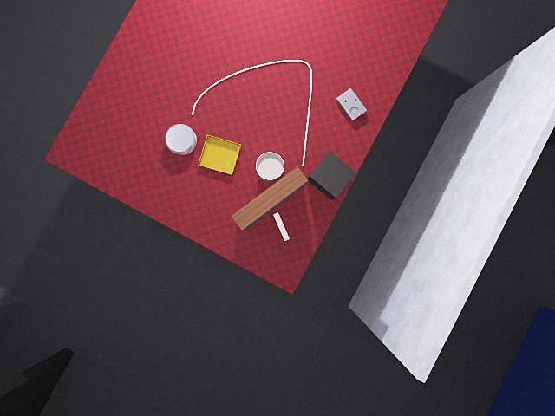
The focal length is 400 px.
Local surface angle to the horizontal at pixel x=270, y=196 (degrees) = 0
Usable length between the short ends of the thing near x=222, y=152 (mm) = 98
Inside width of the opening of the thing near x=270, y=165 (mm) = 74
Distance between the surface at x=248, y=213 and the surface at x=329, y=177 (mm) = 244
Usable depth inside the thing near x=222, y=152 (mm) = 13
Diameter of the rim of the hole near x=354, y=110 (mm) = 26
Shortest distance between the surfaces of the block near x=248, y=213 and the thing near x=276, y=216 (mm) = 10
